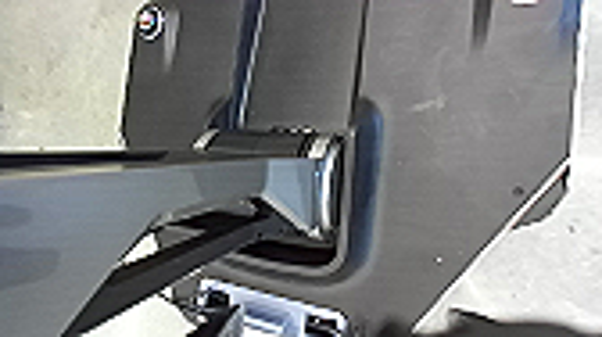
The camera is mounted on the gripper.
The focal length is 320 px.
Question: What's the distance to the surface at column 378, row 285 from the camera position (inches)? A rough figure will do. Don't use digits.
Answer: fifteen inches

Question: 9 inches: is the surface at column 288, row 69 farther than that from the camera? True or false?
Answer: true

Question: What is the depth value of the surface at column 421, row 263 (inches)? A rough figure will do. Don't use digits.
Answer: fourteen inches

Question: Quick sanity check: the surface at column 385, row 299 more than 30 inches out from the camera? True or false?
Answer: false

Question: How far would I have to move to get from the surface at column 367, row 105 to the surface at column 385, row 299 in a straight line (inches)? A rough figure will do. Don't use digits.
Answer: nine inches

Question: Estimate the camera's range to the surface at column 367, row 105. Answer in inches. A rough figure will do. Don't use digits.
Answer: sixteen inches

